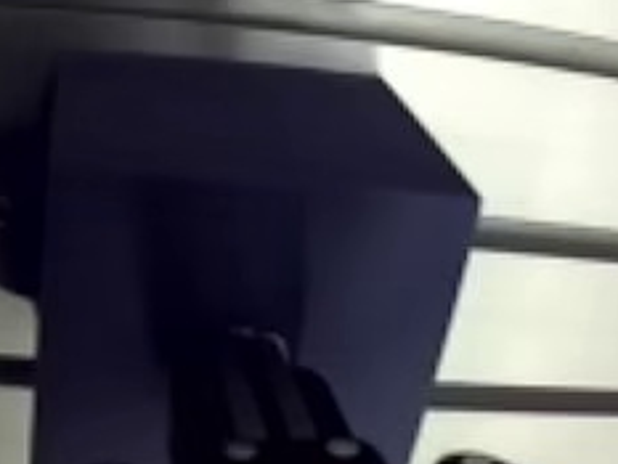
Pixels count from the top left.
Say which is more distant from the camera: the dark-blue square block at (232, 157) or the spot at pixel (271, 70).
spot at pixel (271, 70)
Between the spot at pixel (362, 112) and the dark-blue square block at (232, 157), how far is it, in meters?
0.044
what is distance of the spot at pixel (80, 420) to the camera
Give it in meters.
0.178
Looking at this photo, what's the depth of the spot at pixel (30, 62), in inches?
8.6
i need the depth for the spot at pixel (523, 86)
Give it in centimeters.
24.4
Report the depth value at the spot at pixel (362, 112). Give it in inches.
8.2
